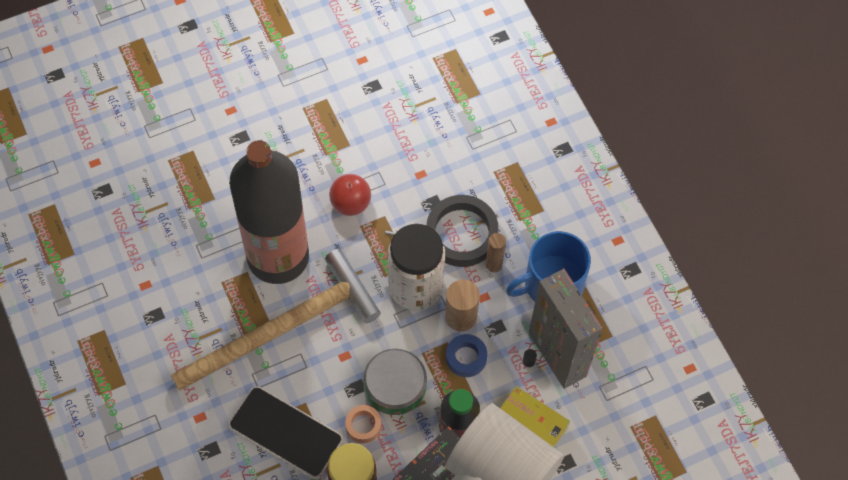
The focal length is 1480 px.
Please tell me the depth of the box at (x=564, y=328) as seen from the camera.
[A] 4 feet
[B] 6 feet
-> [B]
Give the depth of the cylinder at (x=495, y=252) relative to the camera.
[A] 3 feet
[B] 1 foot
[C] 2 feet
[D] 7 feet
-> [D]
In this picture, how far from the camera is the jar at (x=416, y=266)?
[A] 3 feet
[B] 13 feet
[C] 6 feet
[D] 29 feet
-> [C]
